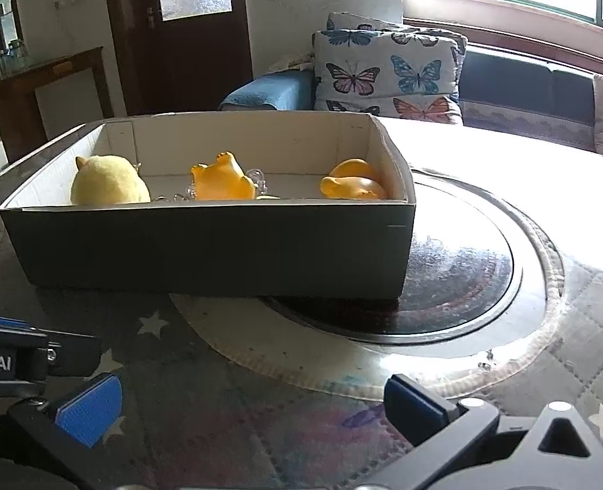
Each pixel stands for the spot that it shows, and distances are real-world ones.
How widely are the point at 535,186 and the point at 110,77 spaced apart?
2.48m

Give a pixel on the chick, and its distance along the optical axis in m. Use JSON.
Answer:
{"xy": [110, 182], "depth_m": 0.228}

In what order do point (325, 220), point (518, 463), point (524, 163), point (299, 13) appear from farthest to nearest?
point (299, 13) > point (524, 163) > point (325, 220) > point (518, 463)

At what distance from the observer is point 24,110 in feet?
7.30

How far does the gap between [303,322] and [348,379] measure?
5.1 cm

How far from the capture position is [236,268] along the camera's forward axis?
0.24 meters

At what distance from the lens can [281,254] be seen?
0.784 feet

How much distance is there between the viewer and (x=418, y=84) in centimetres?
148.7

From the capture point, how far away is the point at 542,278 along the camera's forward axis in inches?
10.80

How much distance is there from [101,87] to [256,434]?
2.59 metres

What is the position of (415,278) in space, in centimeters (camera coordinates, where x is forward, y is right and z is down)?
(27.9, 8.1, 2.2)

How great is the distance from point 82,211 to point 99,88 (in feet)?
8.07

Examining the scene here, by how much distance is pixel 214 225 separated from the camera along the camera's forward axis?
226 mm

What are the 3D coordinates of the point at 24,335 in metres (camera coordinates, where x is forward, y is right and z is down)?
(0.090, -0.075, 0.024)

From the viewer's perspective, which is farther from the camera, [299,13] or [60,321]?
[299,13]

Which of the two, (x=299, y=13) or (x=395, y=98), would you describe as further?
(x=299, y=13)

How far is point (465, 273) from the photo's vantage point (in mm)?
282

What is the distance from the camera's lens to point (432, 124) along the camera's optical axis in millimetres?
581

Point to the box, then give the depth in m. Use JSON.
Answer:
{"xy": [208, 250], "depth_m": 0.237}
